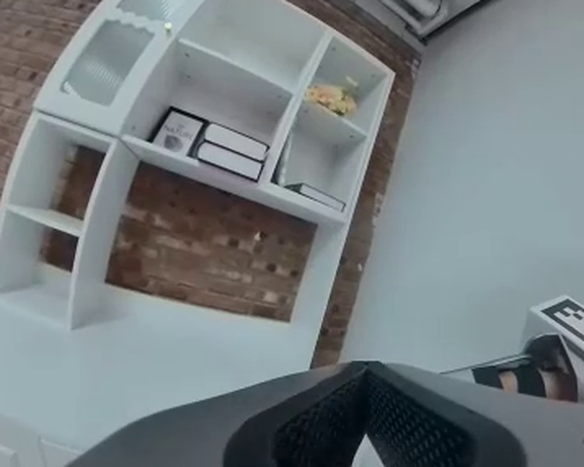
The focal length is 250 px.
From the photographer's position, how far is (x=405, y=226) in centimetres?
100.5

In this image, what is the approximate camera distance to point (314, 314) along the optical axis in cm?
83.8

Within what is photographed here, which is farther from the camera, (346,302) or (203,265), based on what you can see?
(346,302)

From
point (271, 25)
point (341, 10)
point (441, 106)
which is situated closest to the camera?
point (271, 25)

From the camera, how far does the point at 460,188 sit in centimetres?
78.6

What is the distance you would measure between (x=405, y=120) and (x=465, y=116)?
0.420 meters

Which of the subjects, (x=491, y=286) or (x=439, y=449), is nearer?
(x=439, y=449)

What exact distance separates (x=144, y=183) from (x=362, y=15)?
142.3cm

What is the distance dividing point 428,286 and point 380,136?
32.09 inches

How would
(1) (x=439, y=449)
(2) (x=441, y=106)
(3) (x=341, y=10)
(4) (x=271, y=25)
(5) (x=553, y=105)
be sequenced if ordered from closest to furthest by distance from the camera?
1. (1) (x=439, y=449)
2. (5) (x=553, y=105)
3. (4) (x=271, y=25)
4. (2) (x=441, y=106)
5. (3) (x=341, y=10)

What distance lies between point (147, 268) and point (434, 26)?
1847 millimetres

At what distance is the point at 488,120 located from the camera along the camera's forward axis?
0.730 metres

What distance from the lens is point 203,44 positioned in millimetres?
823

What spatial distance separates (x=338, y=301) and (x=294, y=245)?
349 mm

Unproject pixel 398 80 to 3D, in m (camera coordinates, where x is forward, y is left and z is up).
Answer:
(1.209, -0.568, 0.904)

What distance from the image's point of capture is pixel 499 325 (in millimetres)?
526

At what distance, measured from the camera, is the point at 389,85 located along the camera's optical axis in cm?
84.3

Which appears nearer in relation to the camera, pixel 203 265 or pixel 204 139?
pixel 204 139

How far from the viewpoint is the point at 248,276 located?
1020mm

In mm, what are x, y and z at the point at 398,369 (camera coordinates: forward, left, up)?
(87, -41, -57)

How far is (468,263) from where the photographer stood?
0.680 m

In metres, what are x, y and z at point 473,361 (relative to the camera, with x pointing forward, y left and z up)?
(0.565, -0.535, -0.406)

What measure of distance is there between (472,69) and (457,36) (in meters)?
0.387
